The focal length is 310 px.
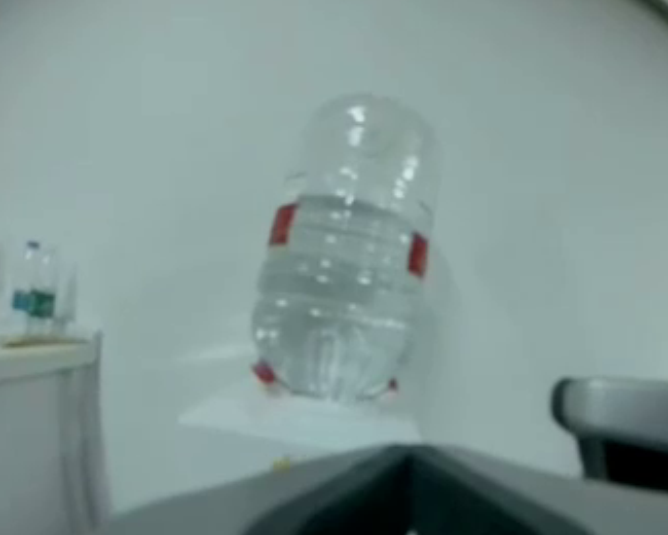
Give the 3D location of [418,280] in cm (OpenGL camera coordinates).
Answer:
(11.5, -1.8, -41.5)

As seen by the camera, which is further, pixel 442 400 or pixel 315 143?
pixel 442 400

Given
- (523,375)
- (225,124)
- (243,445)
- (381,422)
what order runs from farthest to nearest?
(225,124), (523,375), (381,422), (243,445)

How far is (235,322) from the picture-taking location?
0.67 m

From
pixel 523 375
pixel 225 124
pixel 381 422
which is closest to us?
pixel 381 422

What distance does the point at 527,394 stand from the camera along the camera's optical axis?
61.7cm

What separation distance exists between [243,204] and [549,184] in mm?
772

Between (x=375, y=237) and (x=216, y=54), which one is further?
(x=216, y=54)

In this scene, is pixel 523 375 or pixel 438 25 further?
pixel 438 25

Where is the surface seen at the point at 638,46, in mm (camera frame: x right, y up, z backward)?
(1222, 1015, -777)

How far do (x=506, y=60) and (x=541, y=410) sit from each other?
100.7 centimetres

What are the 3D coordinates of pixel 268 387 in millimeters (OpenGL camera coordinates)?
(-91, -157, -399)

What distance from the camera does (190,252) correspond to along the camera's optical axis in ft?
2.27

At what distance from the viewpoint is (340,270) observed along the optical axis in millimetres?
374

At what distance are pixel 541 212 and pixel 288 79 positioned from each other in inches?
28.78

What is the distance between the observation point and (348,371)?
0.38 m

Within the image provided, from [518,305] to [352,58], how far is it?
2.512 ft

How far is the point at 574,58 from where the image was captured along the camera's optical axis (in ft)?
2.47

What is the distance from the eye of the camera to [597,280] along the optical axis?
2.119 ft

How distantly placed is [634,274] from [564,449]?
0.56m

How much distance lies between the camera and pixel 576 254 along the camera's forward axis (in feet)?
2.16

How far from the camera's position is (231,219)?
27.40 inches

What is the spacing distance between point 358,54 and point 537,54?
0.58m
